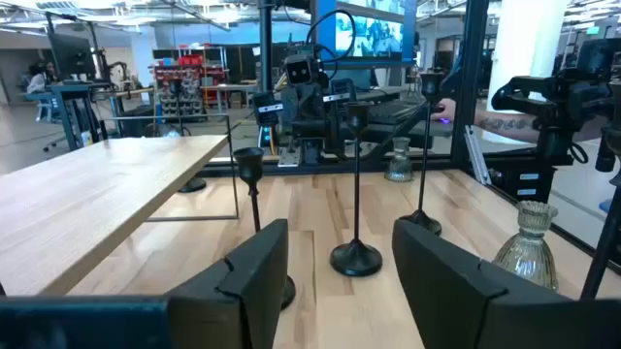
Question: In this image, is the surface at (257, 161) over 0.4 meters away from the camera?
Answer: Nope

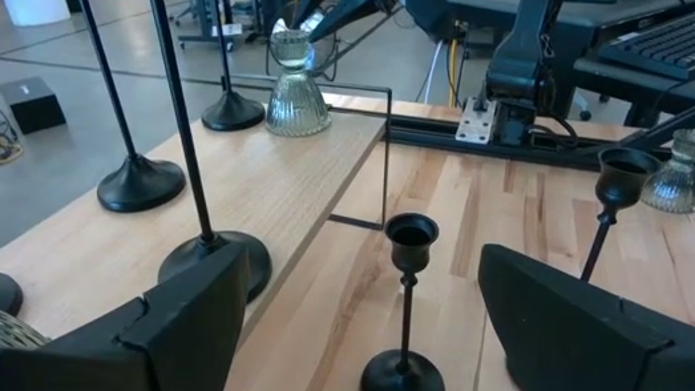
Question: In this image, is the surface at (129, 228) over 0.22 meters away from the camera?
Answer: Yep

